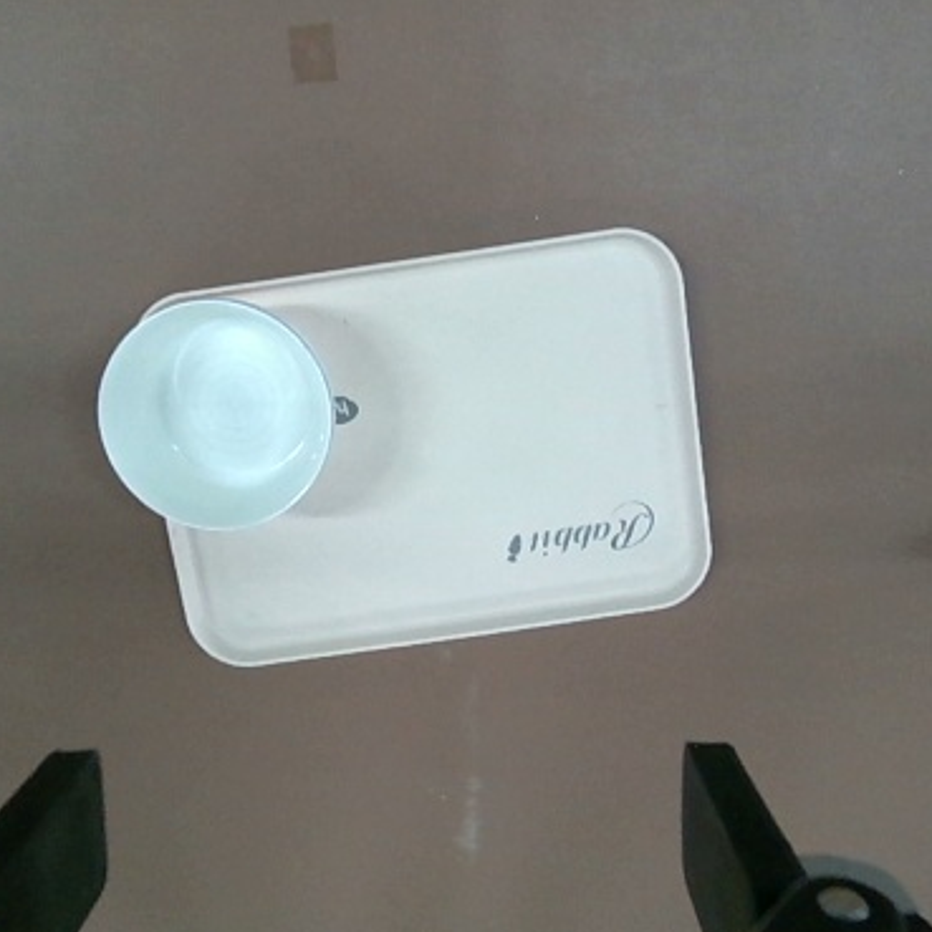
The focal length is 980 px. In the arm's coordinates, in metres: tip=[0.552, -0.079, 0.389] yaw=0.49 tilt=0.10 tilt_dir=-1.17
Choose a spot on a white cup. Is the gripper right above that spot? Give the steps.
White cup: pixel (213, 390)
Going straight down, the gripper lands at: (448, 371)
Offset right in the picture: about -0.129 m
Offset up in the picture: about -0.005 m
Picture right, in the arm's axes = (cos(yaw), sin(yaw)) = (cos(0.49), sin(0.49)) = (0.882, 0.471)
Picture up, in the arm's axes = (-sin(yaw), cos(yaw)) = (-0.471, 0.882)
Move = offset right * picture right + offset up * picture up = -0.129 * (0.882, 0.471) + (-0.005) * (-0.471, 0.882) = (-0.111, -0.065) m
New position = tip + move = (0.552, -0.079) + (-0.111, -0.065) = (0.441, -0.144) m
Length of the move = sqrt((-0.111)^2 + (-0.065)^2) = 0.129 m
Lined up (within 0.02 m)? 0.129 >= 0.02, so no
